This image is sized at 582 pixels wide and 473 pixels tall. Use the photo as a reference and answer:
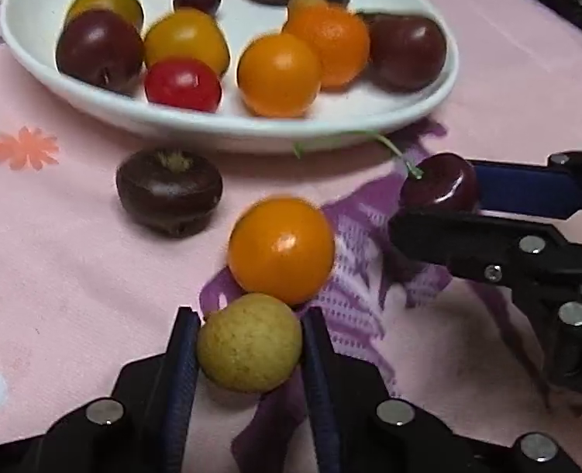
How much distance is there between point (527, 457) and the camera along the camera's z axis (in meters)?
0.066

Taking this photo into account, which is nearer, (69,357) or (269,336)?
(269,336)

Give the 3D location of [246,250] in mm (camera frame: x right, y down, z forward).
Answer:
(-14, 4, 146)

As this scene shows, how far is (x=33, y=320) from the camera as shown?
0.451ft

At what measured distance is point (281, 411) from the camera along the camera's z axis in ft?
0.460

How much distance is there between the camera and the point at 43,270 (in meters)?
0.148

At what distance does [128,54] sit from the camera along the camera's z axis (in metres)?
0.180

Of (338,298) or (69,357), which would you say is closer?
(69,357)

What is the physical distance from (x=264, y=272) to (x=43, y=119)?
13.1 centimetres

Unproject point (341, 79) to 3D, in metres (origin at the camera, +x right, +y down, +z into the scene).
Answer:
(0.025, -0.076, 0.222)

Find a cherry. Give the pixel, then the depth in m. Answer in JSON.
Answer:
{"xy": [440, 180], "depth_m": 0.150}

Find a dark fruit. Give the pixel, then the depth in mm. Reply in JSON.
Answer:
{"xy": [169, 189], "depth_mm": 153}

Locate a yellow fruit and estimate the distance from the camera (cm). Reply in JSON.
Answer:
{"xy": [249, 345], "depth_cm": 10.7}

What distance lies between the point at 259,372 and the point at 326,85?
163 millimetres

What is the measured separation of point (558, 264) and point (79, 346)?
138 millimetres

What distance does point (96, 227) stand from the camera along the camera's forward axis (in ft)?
0.533

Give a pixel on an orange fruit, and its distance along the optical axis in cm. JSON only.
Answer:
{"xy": [282, 248], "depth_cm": 14.5}

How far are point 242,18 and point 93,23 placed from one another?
0.124m

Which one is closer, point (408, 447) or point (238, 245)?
point (408, 447)

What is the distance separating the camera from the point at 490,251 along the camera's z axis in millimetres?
124

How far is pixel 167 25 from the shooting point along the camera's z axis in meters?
0.189
